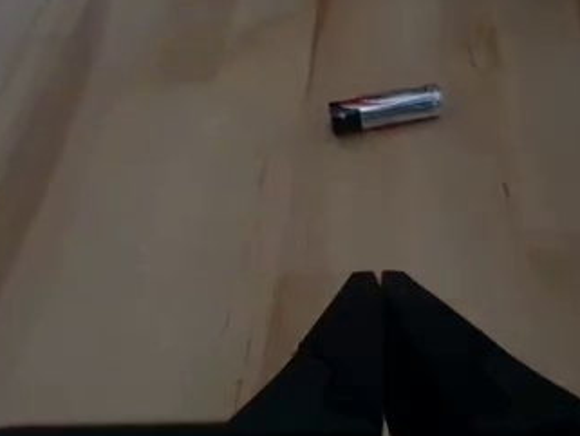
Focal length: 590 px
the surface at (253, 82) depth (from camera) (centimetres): 29
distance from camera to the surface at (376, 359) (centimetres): 7
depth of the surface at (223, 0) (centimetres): 33
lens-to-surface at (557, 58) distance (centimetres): 27
